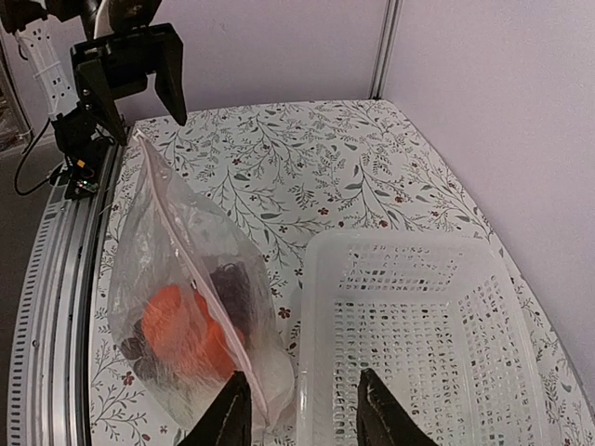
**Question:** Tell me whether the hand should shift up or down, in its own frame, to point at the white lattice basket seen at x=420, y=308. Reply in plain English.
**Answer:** Move down.

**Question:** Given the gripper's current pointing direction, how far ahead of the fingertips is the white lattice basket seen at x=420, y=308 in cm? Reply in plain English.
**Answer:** 27 centimetres more.

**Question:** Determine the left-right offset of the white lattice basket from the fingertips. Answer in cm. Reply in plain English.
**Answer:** It's 18 centimetres right.

